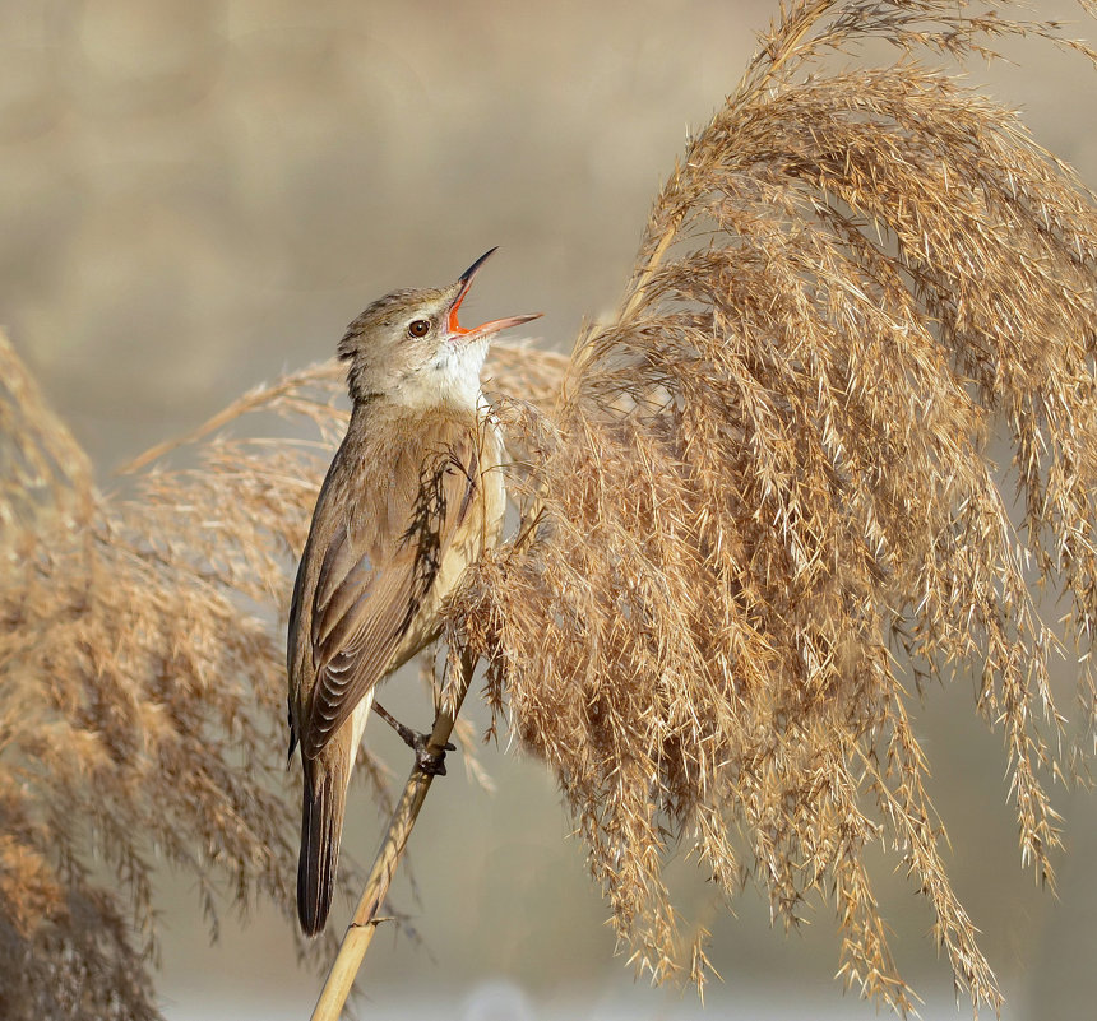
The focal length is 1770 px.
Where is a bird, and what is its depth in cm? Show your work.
Position in the image: (388, 539)
Opposite edges: (301, 927), (485, 254)
Span in pixels = sqrt((485 - 301)^2 + (927 - 254)^2) = 698 px
Physical span: about 18.0 cm
Depth = focal length * physical span / span in pixels = 1770 * 18.0 / 698 = 45.6 cm
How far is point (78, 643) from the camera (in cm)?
47.8
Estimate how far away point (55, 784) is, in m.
0.477
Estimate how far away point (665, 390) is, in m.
0.392
